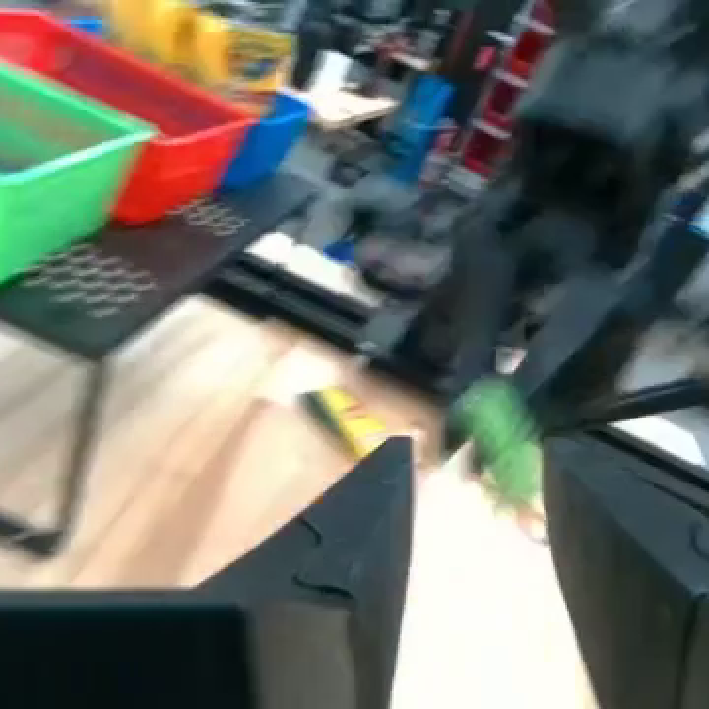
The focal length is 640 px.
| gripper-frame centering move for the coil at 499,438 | Right by 13 millimeters, down by 33 millimeters. |
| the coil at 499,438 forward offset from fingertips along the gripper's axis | 78 millimeters. |
